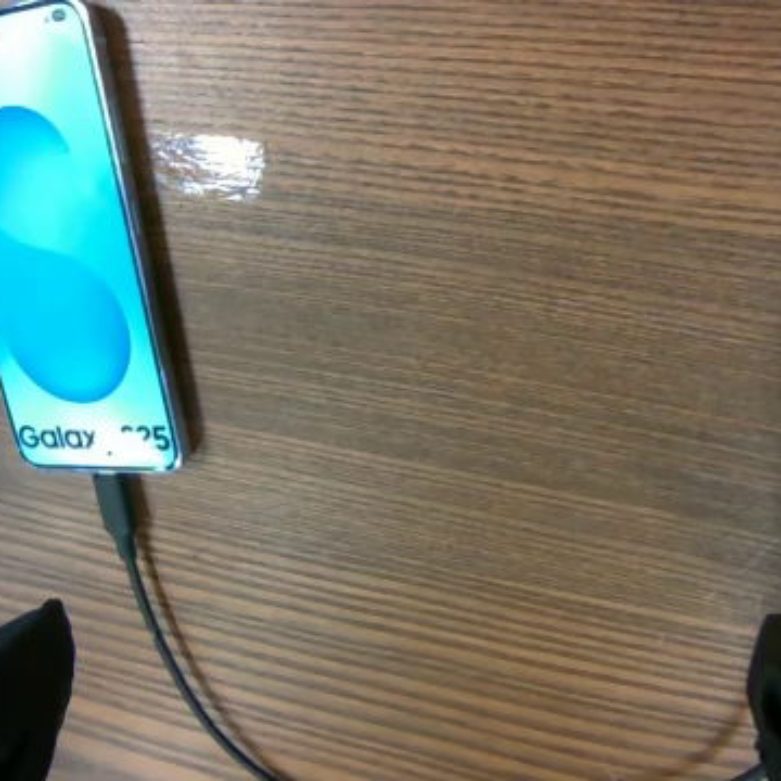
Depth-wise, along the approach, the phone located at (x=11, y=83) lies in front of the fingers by 15 centimetres.
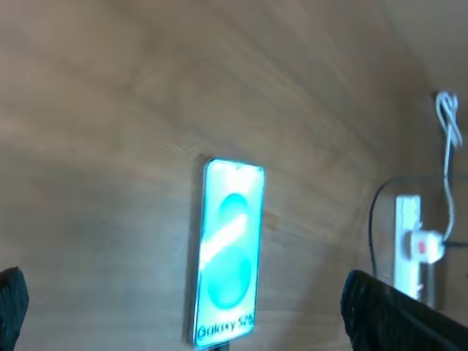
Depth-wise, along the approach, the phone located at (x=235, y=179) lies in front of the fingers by 17 centimetres.
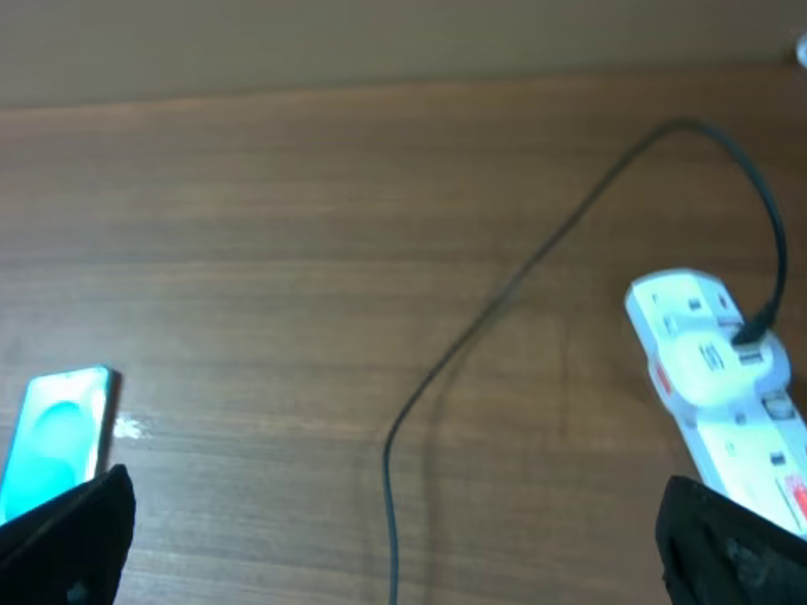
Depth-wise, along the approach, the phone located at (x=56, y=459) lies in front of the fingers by 23 centimetres.
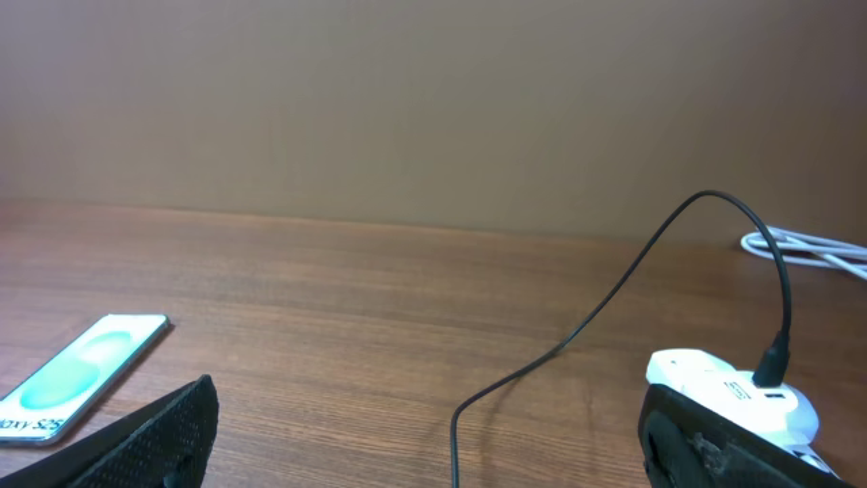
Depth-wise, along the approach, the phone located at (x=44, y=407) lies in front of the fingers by 17 centimetres.
